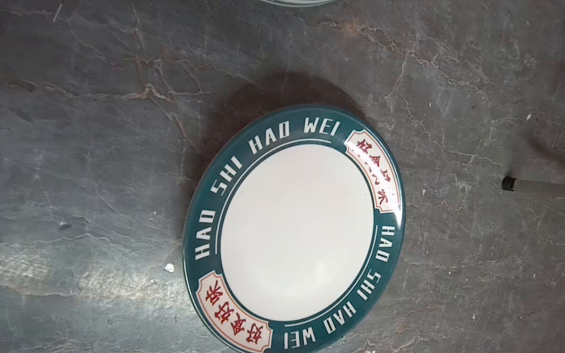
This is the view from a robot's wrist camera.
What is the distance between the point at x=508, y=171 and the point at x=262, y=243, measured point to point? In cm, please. Around 32.3cm.
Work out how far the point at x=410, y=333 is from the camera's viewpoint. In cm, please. Around 32.3cm.
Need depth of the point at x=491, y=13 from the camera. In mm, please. Around 298mm.
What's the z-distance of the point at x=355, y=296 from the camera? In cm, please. Around 25.3cm.
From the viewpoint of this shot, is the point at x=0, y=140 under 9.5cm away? No.
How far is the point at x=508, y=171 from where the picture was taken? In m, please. Around 0.351m.
